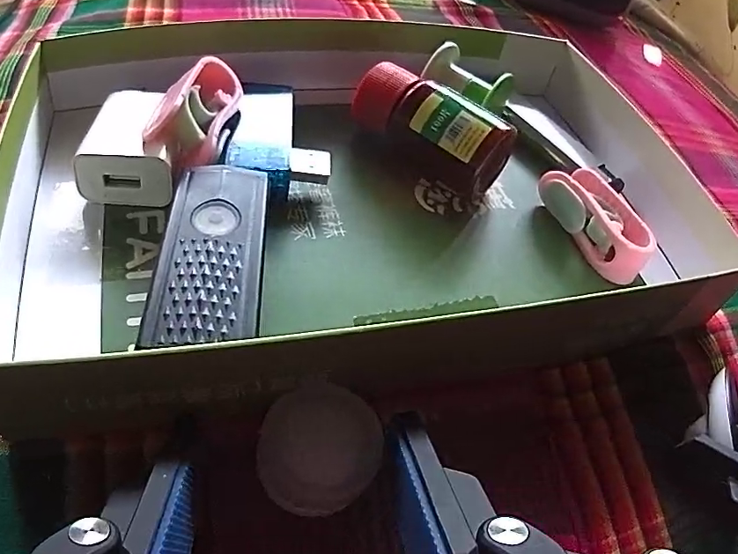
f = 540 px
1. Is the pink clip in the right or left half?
left
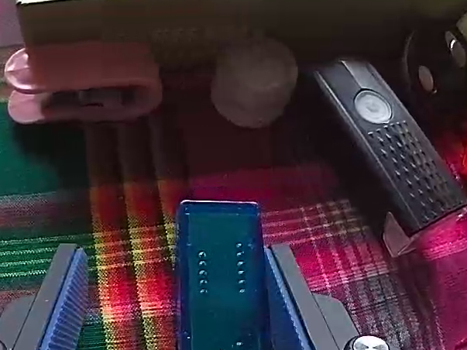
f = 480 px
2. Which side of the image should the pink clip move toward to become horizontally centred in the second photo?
right
